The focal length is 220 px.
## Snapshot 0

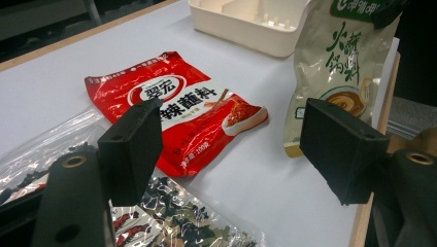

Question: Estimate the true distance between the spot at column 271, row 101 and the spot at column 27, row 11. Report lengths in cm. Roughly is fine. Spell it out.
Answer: One hundred seventy-four centimetres

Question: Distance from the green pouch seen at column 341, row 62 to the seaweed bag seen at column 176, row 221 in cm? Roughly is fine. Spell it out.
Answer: Twenty-one centimetres

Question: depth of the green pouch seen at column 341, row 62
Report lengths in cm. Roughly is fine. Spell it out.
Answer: Twenty-two centimetres

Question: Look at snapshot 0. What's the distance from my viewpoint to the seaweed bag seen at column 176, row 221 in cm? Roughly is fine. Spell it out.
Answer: Seventeen centimetres

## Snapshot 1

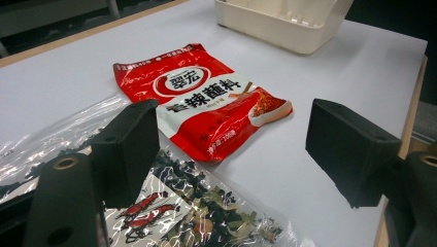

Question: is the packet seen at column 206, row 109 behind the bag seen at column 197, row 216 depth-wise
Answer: Yes

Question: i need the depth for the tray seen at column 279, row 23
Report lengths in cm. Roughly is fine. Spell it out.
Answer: Thirty-six centimetres

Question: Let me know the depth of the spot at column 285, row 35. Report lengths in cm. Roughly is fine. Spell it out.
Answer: Thirty-seven centimetres

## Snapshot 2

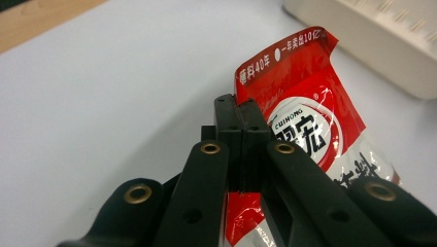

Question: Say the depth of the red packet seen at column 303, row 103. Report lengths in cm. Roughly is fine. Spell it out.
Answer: Seventeen centimetres

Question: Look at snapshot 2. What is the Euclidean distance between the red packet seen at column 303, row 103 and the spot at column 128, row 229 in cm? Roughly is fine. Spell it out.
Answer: Fifteen centimetres

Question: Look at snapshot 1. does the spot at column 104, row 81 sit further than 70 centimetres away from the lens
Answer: No

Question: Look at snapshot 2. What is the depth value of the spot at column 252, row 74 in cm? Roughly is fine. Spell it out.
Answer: Fourteen centimetres

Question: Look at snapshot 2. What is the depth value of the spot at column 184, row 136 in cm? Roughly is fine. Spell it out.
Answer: Nineteen centimetres

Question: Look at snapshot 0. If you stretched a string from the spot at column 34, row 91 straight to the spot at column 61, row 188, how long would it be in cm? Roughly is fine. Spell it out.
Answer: Thirty-four centimetres

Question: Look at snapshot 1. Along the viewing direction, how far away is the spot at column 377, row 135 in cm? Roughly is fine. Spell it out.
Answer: Seven centimetres

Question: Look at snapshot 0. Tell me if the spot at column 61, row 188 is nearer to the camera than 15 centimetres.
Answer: Yes

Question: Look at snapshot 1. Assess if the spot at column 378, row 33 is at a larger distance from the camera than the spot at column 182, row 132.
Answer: Yes

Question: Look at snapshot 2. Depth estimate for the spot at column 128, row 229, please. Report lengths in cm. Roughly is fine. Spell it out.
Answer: Five centimetres

